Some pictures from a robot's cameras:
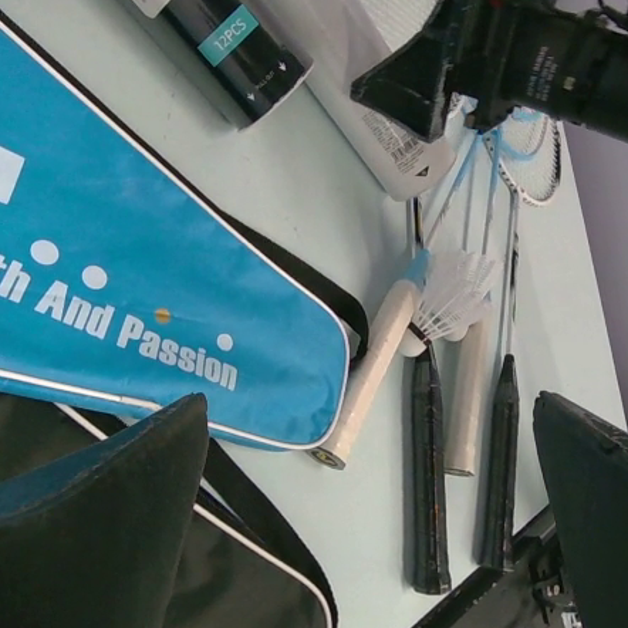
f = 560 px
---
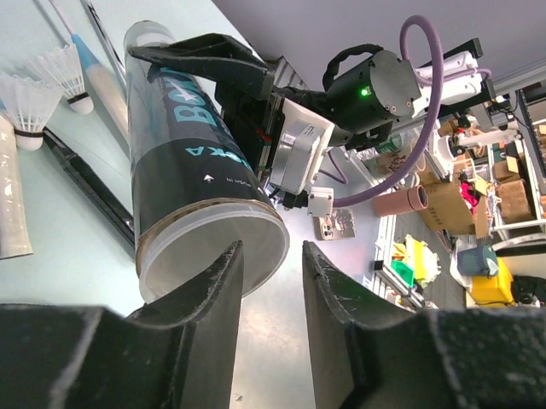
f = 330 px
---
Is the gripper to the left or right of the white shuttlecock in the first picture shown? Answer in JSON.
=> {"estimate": "left"}
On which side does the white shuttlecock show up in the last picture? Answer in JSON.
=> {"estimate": "left"}
